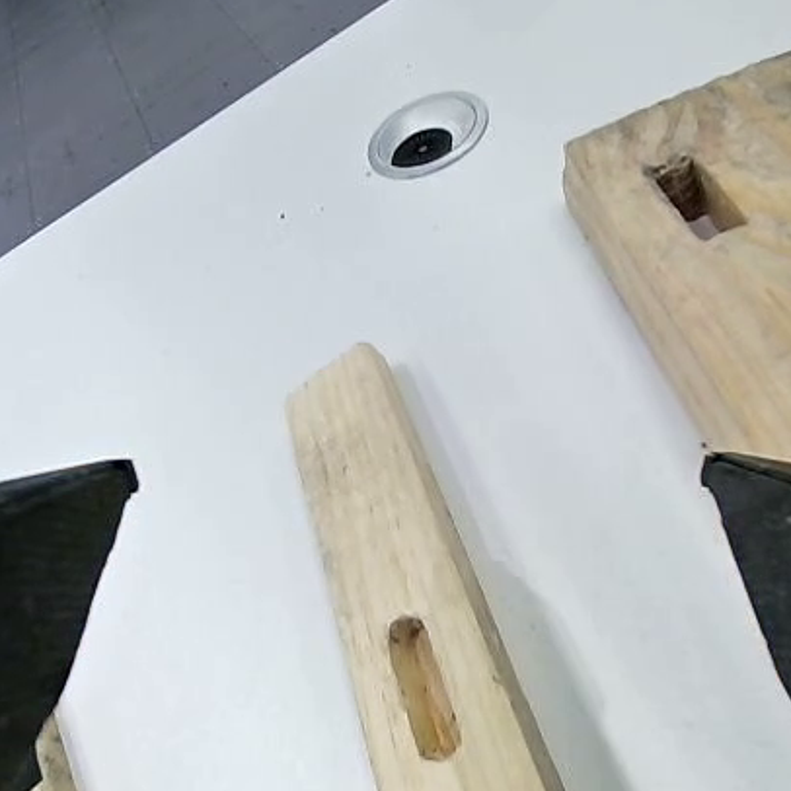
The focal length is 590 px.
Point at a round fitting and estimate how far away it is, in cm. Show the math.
Position in the image: (431, 133)
Edges: (370, 164), (484, 107)
Size in the image = √((484 − 370)² + (164 − 107)²) = 127 px
Physical size ≈ 6.5 cm
Distance from the camera = focal length × physical size / size in the image = 590 × 6.5 / 127 = 30.2 cm
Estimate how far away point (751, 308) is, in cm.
16.5
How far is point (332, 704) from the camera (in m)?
0.168
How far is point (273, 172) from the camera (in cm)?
33.7
